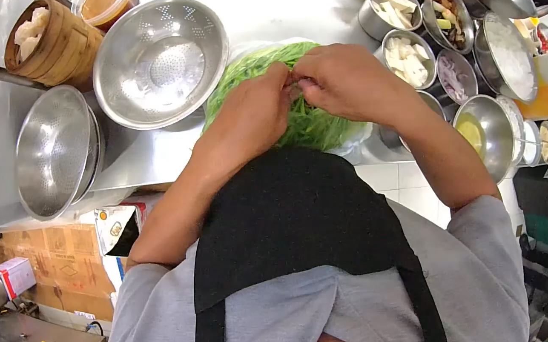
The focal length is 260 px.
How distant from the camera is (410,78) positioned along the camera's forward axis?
42.0 centimetres

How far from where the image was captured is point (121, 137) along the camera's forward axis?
0.458m

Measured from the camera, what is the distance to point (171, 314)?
183 mm

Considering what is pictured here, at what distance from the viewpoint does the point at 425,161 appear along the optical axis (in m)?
0.271

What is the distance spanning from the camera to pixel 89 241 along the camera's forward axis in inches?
52.07

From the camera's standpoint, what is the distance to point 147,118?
437 mm

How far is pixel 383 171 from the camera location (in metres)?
1.437

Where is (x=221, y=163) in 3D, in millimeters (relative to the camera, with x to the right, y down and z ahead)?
(-51, -8, 255)

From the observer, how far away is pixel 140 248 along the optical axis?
29.9cm

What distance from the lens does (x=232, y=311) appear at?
0.174 m
